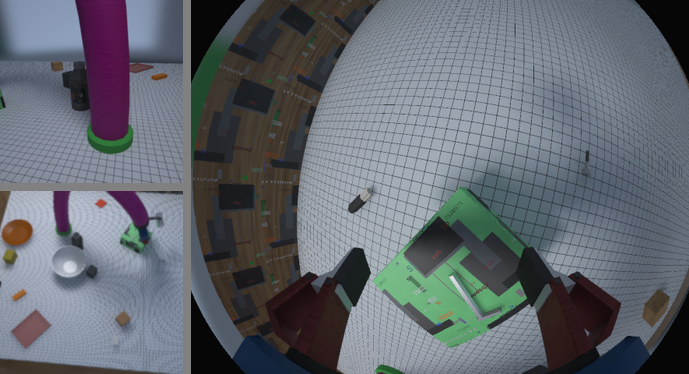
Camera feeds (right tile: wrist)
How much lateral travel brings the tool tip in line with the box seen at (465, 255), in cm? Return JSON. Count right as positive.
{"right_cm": 1.6}
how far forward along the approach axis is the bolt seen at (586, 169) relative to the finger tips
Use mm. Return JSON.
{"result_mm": 55}
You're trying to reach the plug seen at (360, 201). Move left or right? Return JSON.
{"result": "left"}
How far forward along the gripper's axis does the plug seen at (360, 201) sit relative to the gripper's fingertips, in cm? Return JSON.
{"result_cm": 10.4}
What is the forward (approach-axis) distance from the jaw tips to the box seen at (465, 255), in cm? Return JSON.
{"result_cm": 1.7}
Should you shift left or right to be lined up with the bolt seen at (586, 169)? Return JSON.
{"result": "right"}
